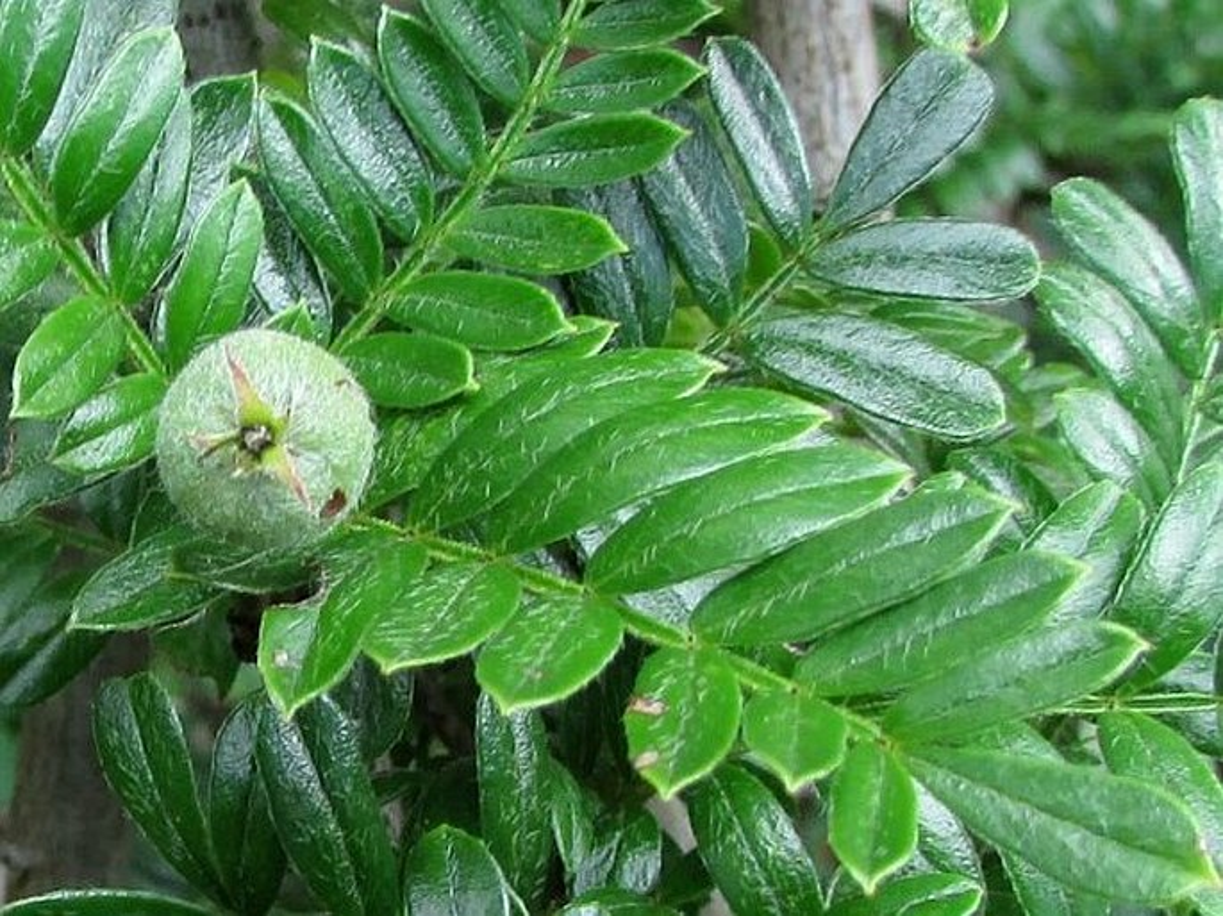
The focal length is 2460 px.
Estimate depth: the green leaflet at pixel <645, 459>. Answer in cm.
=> roughly 22.3 centimetres
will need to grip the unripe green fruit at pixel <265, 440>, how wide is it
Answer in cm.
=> roughly 1.9 centimetres
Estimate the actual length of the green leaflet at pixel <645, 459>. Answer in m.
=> roughly 0.031 metres
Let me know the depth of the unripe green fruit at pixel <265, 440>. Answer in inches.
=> roughly 8.5 inches
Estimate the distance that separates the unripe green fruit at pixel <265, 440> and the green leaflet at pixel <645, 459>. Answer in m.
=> roughly 0.034 metres
